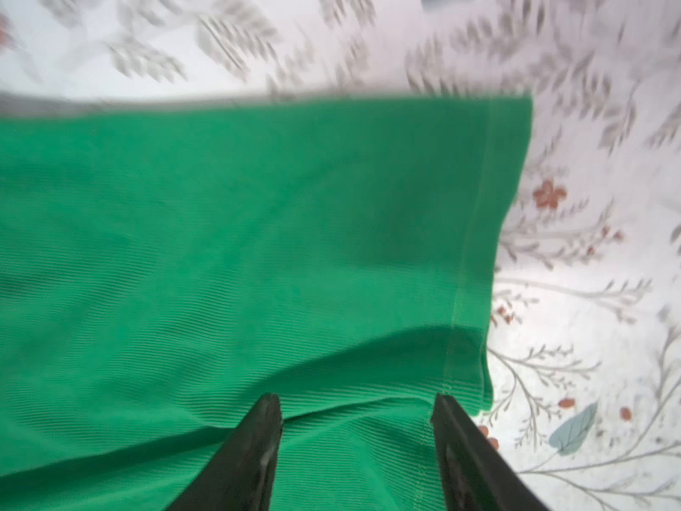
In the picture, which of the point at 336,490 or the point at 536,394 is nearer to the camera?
the point at 536,394

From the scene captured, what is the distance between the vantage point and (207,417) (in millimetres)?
158

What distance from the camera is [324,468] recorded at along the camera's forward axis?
6.50 inches

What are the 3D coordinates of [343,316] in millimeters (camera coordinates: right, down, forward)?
(2, 29, 146)

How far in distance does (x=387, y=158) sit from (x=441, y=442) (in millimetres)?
108

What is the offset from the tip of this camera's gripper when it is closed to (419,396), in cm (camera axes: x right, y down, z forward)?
(3.3, 1.4, 4.0)

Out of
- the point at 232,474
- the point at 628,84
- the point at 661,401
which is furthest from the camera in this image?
the point at 661,401

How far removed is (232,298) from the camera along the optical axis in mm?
148

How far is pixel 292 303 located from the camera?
0.146 metres

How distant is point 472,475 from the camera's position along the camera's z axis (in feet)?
0.215

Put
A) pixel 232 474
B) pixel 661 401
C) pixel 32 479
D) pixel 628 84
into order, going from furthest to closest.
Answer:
pixel 32 479, pixel 661 401, pixel 628 84, pixel 232 474

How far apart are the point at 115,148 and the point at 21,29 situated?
0.224 feet

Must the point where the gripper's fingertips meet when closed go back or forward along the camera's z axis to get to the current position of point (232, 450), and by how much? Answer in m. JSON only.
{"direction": "back", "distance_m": 0.024}

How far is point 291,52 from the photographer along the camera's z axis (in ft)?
0.432

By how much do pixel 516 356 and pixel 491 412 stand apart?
3.3cm

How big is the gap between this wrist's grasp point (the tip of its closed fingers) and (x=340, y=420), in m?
0.068

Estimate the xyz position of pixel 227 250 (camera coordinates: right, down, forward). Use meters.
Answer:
(-0.056, -0.002, 0.145)

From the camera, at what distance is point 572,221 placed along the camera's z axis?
0.130m

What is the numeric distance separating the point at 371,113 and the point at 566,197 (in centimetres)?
10.0

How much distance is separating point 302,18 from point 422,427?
0.198 meters

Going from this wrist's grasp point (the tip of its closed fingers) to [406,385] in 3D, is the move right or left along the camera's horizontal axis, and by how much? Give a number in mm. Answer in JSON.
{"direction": "right", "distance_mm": 27}

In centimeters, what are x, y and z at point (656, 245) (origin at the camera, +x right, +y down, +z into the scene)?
(15.2, -0.4, 12.7)

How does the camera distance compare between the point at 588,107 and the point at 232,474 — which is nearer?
the point at 232,474

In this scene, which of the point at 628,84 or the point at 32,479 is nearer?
the point at 628,84

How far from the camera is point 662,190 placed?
123 mm

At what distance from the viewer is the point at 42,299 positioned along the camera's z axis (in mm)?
155

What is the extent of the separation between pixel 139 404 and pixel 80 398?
3.3 centimetres
